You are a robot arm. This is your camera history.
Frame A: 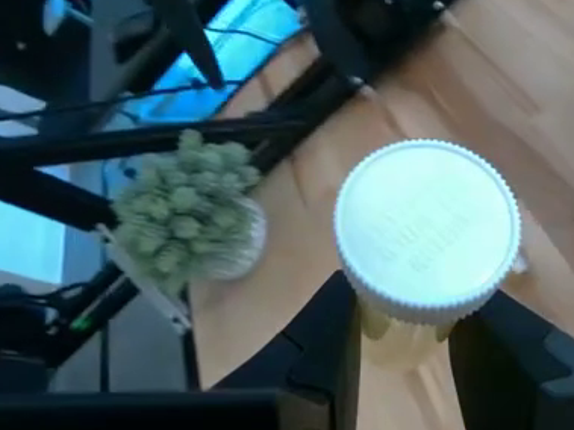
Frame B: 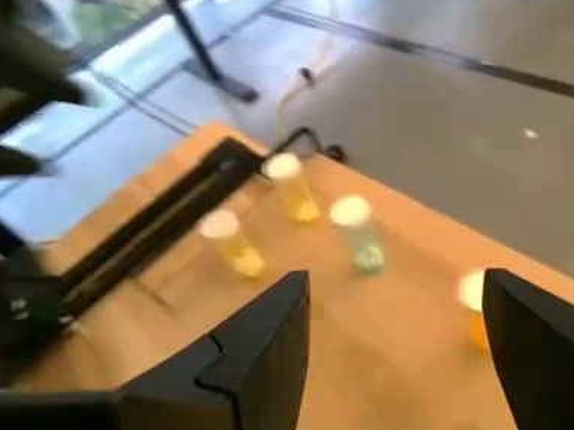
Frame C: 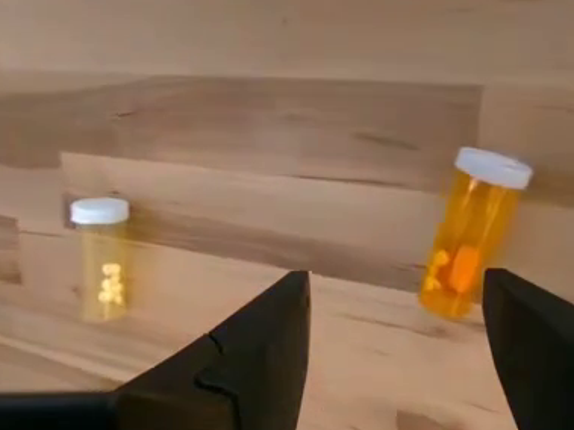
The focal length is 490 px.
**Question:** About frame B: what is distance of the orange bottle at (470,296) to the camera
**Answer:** Depth: 26.0 cm.

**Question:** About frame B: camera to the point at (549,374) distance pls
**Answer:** It's 7.3 cm away.

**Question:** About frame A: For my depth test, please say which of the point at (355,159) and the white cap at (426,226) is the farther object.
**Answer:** The point at (355,159) sits farther back.

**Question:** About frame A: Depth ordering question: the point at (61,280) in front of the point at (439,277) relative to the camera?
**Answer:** No.

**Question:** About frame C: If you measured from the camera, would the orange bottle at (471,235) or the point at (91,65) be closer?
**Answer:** I'd say the orange bottle at (471,235).

